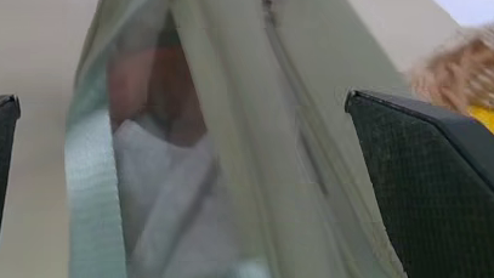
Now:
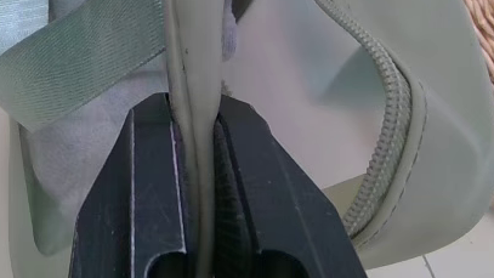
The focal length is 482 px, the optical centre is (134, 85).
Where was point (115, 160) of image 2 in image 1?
on the gripper
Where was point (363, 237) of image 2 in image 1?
out of view
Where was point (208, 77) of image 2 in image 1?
moved
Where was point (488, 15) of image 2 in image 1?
hidden
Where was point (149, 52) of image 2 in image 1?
moved
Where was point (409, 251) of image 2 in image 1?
out of view
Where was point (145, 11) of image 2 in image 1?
moved
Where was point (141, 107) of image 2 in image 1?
on the gripper
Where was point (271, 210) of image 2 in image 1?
on the gripper
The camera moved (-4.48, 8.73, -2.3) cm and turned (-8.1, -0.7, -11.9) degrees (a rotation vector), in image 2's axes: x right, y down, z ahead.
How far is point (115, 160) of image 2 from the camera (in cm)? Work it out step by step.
In image 1: it moves with the camera, so can't triangulate
Depth by eye ≈ 6.9 cm
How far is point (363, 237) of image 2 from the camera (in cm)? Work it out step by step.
In image 1: out of view, so can't triangulate
Depth by eye ≈ 8.1 cm
